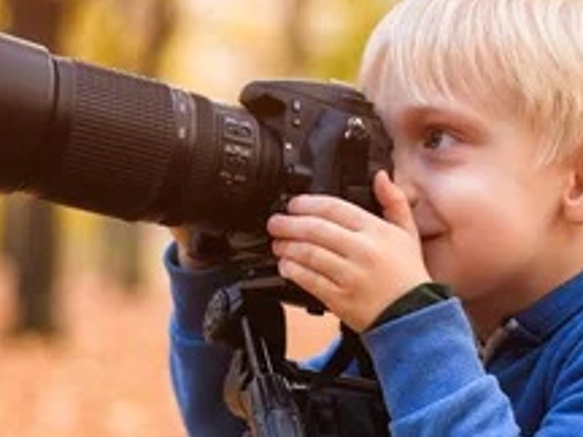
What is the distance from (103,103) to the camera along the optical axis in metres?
1.64

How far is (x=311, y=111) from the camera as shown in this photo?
1716 millimetres

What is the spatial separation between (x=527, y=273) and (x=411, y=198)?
19 cm

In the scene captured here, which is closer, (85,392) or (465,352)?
(465,352)

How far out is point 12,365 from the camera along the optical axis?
9232 millimetres

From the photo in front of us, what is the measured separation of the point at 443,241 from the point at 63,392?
6.86 m

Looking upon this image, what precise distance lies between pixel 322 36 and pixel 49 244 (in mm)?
14659

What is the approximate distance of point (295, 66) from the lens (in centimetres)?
2080

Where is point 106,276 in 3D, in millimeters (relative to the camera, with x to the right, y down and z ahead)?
(-2474, 774, 19759)

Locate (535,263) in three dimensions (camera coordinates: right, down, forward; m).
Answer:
(0.30, 0.06, 1.81)

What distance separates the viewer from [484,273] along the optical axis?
177 cm

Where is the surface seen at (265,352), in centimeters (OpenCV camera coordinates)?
(-3, 16, 173)

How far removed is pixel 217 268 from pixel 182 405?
236 mm

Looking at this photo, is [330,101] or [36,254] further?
[36,254]

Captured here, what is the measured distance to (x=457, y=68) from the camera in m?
1.74

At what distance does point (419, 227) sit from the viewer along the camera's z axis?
1757mm

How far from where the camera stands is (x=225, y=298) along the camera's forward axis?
1751mm

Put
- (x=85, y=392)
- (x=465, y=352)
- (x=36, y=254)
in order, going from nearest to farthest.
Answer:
(x=465, y=352) → (x=85, y=392) → (x=36, y=254)

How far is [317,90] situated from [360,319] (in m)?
0.29

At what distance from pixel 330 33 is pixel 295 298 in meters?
23.2

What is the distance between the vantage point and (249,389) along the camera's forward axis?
1691 millimetres

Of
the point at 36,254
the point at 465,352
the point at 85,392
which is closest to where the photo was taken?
the point at 465,352

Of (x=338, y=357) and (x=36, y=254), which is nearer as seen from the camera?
(x=338, y=357)
